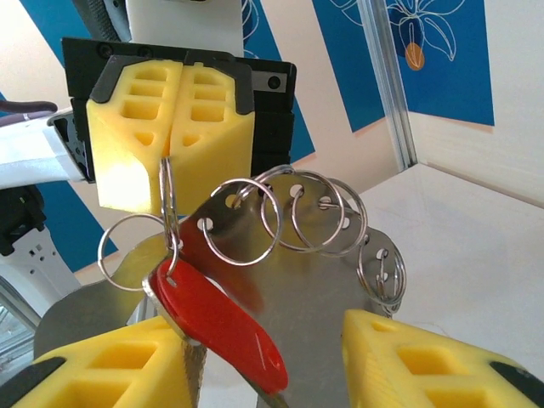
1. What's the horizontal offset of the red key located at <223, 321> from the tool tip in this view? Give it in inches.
0.5 inches left
